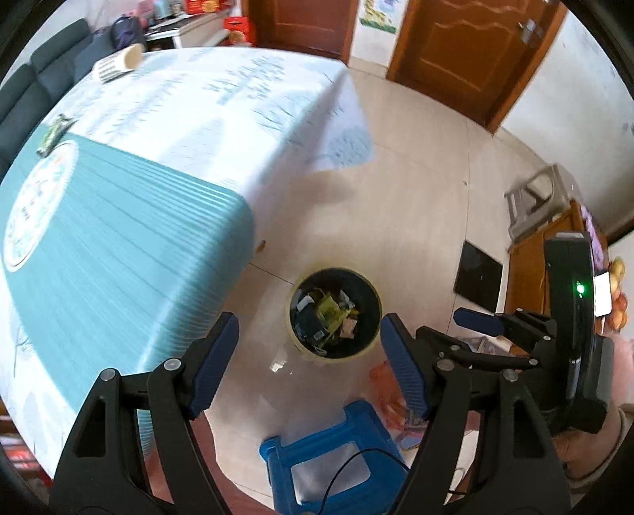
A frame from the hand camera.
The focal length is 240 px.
From the camera's point of view, is the blue plastic stool at column 329, row 448 more than 40 centimeters away?

Yes

how far past the round bin at column 333, row 355 is the black mat at column 478, row 279, depth-wise

33.1 centimeters behind.

Estimate how far the blue plastic stool at column 329, row 448 lies from the black mat at column 478, row 279 in the physical scene.

I get 88.1 centimeters.

Is the orange bag at column 384, row 380 nearer the camera than pixel column 486, row 218, or is it the reverse?

The orange bag at column 384, row 380 is nearer.

Checking: how far is pixel column 370, row 49 from my camera right now?

Depth: 116.2 centimeters.

farther from camera: pixel column 266, row 274 than pixel column 374, row 420?

Yes

